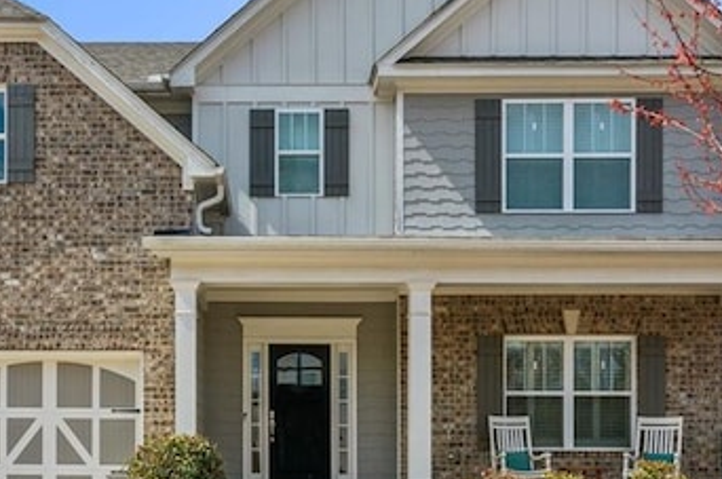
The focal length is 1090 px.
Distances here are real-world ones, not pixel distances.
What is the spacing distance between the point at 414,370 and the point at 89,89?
5.18 metres

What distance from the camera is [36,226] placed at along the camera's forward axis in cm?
1298

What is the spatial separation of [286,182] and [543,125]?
11.3 feet

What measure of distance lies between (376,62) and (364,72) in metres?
0.31

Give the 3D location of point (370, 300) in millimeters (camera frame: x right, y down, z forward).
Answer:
(123, 837, 14982)

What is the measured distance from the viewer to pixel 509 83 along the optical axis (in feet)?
46.5

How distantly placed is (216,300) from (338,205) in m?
2.12

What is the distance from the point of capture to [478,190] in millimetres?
14153

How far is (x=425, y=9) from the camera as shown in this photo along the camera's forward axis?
49.7 ft

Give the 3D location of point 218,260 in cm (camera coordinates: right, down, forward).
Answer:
(-167, 25, 1270)

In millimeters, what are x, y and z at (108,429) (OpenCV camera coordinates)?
(-3131, 2364, 13322)

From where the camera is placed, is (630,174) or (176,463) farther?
(630,174)

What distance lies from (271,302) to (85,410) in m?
2.99

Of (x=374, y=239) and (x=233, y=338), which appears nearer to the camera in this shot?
(x=374, y=239)

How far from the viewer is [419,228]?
14040mm

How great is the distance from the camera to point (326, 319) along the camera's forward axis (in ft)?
48.8

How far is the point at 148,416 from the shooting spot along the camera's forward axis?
1305 cm

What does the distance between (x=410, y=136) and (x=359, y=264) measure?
2.22m

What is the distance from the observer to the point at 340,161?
14764 millimetres

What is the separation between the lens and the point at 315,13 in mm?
14992
